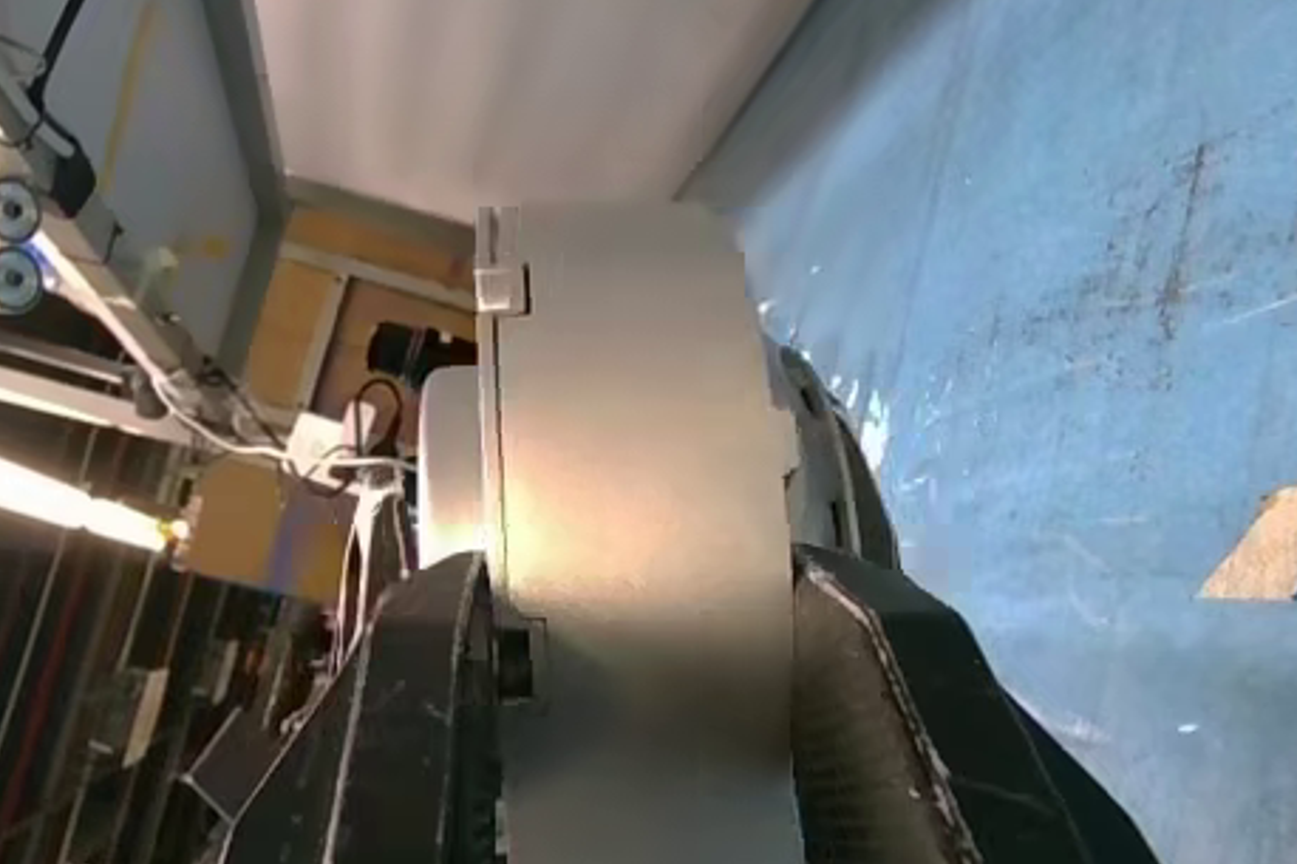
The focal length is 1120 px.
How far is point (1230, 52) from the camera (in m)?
0.298
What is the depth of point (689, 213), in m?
0.107
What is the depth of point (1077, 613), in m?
0.290
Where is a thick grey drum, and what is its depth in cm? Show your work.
Pixel: (632, 624)
Edge pixels: (498, 607), (792, 591)
Apparent size = √((792 - 498)² + (607 - 591)²) = 294 px
Physical size ≈ 2.4 cm
Depth = focal length · physical size / apparent size = 1120 · 2.4 / 294 = 9.1 cm
